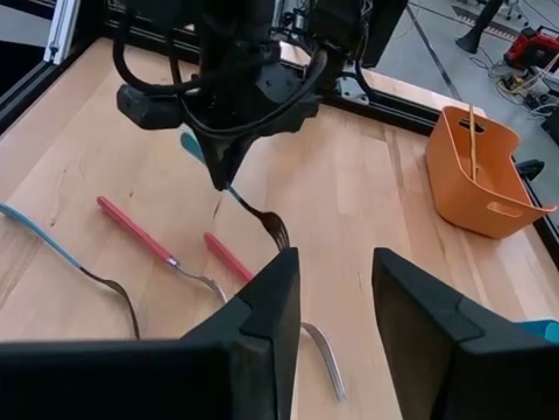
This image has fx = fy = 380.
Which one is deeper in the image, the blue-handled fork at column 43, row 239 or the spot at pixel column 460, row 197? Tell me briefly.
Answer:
The spot at pixel column 460, row 197 is the more distant one.
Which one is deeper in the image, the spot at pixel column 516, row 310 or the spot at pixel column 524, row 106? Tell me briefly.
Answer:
The spot at pixel column 524, row 106 is the more distant one.
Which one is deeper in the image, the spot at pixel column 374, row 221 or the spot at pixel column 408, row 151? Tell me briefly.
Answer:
The spot at pixel column 408, row 151 is the more distant one.
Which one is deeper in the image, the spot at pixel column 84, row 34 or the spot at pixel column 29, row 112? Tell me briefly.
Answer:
The spot at pixel column 84, row 34 is the more distant one.
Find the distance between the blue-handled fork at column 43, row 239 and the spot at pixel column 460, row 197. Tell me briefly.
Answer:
Somewhere around 46.3 centimetres.
